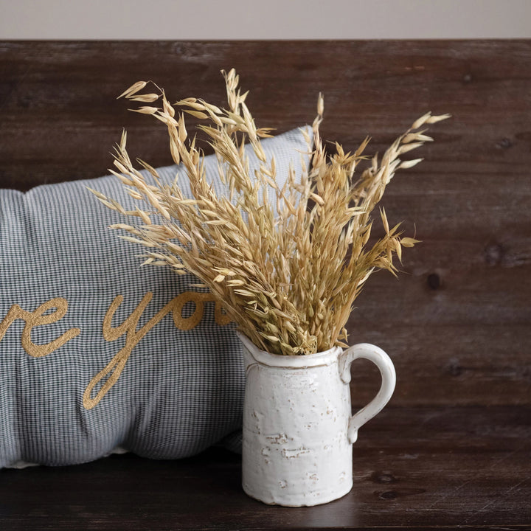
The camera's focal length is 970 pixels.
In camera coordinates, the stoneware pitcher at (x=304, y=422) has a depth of 41.5 inches.
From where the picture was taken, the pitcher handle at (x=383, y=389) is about 42.6 inches away.
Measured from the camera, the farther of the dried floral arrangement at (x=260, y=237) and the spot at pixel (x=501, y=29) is the spot at pixel (x=501, y=29).
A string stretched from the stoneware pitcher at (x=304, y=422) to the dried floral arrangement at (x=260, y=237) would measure 8.2 inches.
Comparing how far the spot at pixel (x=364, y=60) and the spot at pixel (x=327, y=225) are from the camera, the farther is the spot at pixel (x=364, y=60).
